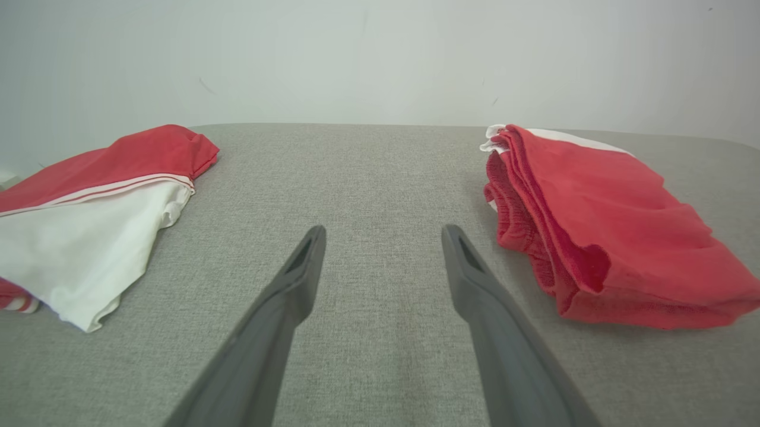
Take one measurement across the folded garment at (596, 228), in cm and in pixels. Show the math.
True size: about 18.0 cm
Opposite edges: (500, 124), (688, 328)
Apparent size = sqrt((688 - 500)^2 + (328 - 124)^2) = 277 px
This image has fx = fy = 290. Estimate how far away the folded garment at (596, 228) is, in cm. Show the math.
Depth = focal length * true size / apparent size = 290 * 18.0 / 277 = 18.8 cm
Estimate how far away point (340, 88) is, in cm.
56.8
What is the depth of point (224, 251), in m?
0.216
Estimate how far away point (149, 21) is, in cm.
48.7
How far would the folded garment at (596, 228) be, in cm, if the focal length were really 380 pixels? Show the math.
Depth = focal length * true size / apparent size = 380 * 18.0 / 277 = 24.7 cm
